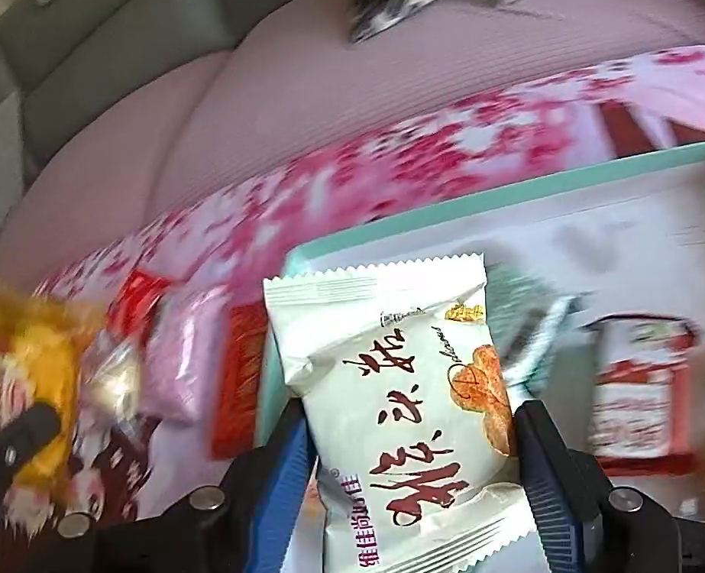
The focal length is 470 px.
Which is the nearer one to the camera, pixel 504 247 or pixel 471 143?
pixel 504 247

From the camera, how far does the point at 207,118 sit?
602 millimetres

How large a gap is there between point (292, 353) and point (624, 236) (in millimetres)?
206

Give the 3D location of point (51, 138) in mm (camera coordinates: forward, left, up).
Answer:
(1083, 863, 407)

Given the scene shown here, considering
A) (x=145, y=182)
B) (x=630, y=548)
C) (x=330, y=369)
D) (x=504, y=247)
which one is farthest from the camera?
(x=145, y=182)

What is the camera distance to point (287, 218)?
14.89 inches

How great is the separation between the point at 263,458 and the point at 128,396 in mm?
281

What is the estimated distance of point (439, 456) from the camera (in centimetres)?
9.8

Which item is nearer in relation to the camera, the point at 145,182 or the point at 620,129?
the point at 620,129

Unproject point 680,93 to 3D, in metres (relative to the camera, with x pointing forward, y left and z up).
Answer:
(0.258, -0.233, 0.142)

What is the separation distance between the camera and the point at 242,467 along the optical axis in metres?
0.089

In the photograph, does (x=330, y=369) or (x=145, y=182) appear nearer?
(x=330, y=369)

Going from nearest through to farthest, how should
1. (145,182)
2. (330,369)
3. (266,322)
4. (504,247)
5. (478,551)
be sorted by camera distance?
1. (478,551)
2. (330,369)
3. (504,247)
4. (266,322)
5. (145,182)

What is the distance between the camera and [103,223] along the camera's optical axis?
640 mm

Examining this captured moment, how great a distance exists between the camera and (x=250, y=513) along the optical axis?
7.4cm

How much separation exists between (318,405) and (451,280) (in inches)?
1.85

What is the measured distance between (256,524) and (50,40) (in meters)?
1.378

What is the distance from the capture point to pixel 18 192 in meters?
1.115

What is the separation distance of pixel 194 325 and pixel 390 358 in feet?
0.813

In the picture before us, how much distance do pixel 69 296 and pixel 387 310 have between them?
1.755 ft

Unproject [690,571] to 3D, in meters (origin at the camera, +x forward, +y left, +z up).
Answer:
(0.052, -0.054, -0.048)

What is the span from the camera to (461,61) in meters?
0.393

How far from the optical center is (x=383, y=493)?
9.6cm
